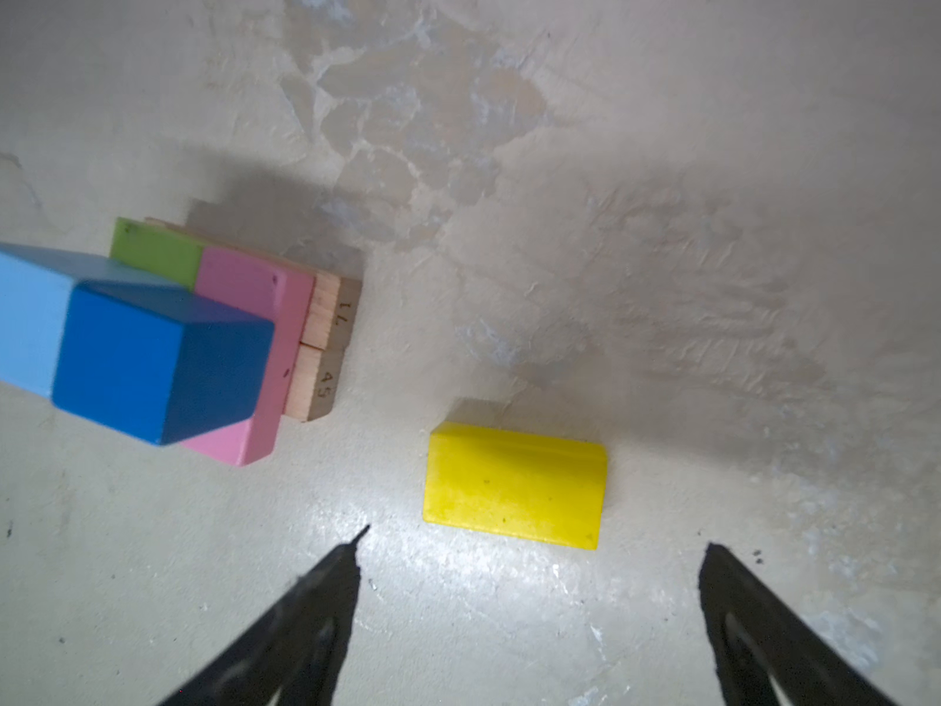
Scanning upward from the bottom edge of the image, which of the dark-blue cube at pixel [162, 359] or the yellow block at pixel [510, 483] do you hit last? The dark-blue cube
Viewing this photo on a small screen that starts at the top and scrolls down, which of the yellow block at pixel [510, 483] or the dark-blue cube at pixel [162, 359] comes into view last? The yellow block
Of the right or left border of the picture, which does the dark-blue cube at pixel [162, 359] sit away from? Right
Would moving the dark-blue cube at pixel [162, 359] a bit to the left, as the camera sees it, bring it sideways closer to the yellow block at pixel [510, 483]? No
